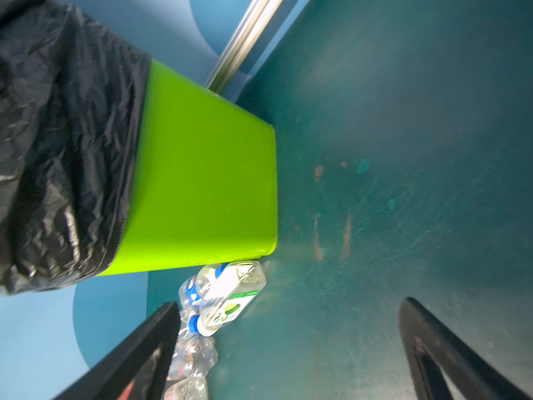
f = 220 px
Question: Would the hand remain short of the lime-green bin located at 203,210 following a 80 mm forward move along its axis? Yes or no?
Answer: yes

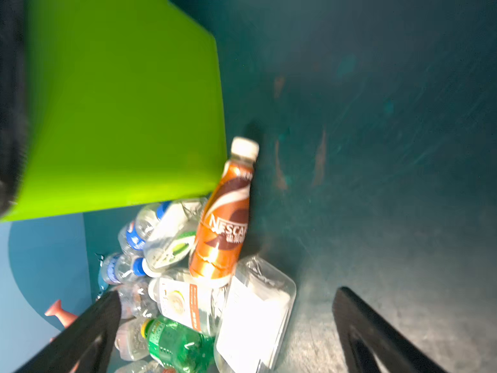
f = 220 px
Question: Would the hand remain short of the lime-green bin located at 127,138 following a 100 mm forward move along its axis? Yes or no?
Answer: yes

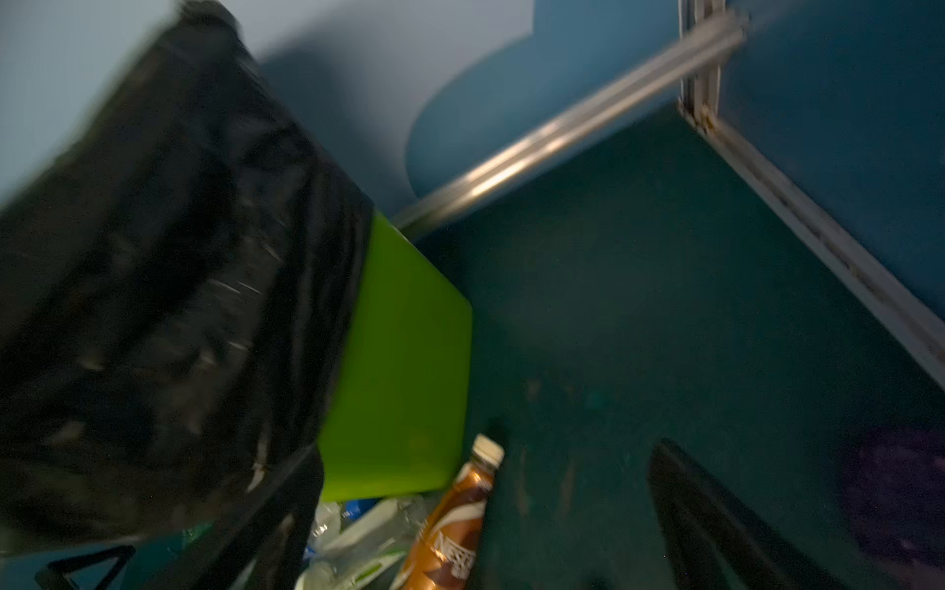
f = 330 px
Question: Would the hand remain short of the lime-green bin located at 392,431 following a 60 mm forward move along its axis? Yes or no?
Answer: yes

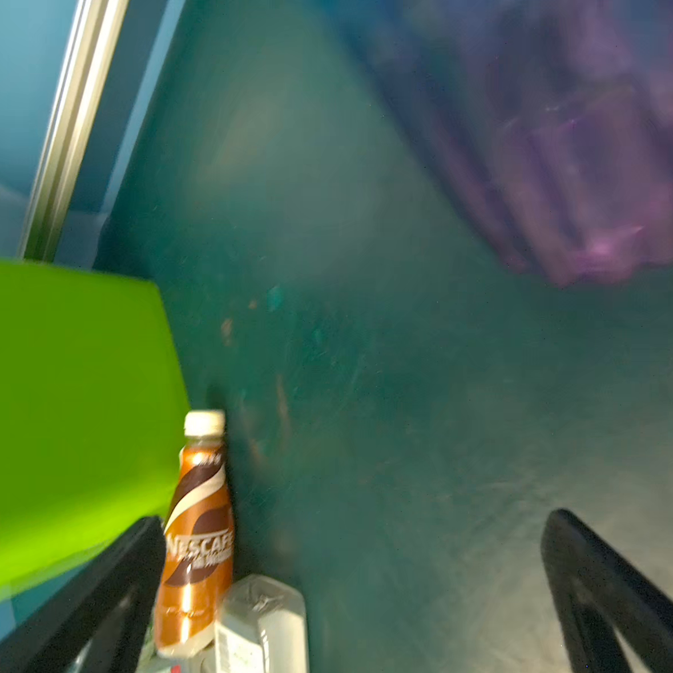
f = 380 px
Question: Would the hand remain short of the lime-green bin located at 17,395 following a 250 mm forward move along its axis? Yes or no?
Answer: no

